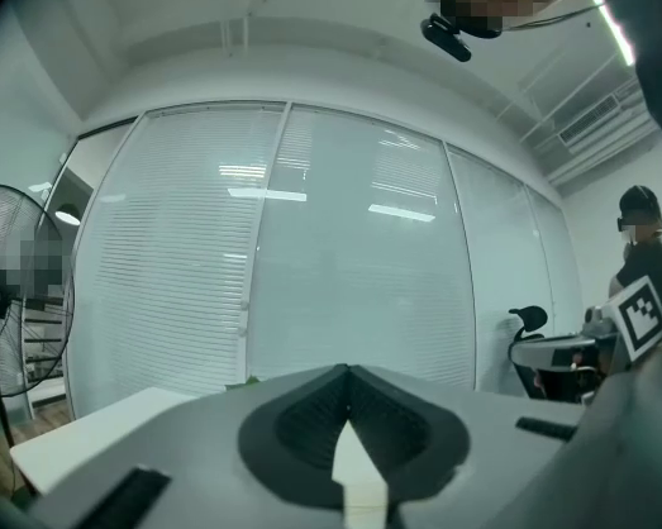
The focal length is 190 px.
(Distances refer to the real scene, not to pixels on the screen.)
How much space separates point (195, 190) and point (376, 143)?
94.6cm

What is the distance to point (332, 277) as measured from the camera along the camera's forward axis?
2.456ft

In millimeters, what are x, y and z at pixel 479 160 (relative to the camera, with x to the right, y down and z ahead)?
(1114, -825, 1110)

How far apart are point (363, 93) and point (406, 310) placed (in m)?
1.43

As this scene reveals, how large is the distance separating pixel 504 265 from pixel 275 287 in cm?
132.5

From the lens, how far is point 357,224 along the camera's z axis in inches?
32.10

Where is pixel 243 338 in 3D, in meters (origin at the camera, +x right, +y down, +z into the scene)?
(-0.324, 0.268, 0.650)

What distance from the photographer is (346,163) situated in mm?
884

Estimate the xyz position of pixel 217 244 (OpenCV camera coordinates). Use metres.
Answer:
(-0.456, -0.080, 0.717)

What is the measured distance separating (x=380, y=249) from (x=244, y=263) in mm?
555

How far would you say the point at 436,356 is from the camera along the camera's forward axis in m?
0.73

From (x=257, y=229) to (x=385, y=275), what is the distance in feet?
1.83

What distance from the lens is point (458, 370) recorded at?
73.0 cm

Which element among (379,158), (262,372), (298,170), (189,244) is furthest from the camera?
(379,158)

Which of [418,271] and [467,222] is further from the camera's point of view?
[467,222]

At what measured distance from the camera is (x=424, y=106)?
114.1 centimetres

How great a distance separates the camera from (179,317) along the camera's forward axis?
2.078ft

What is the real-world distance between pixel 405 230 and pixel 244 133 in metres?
0.96

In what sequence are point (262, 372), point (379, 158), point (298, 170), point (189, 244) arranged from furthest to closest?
point (379, 158)
point (298, 170)
point (189, 244)
point (262, 372)

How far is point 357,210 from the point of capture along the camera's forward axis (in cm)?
83.1

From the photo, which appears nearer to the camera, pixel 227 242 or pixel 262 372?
pixel 262 372

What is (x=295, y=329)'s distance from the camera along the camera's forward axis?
2.256 ft
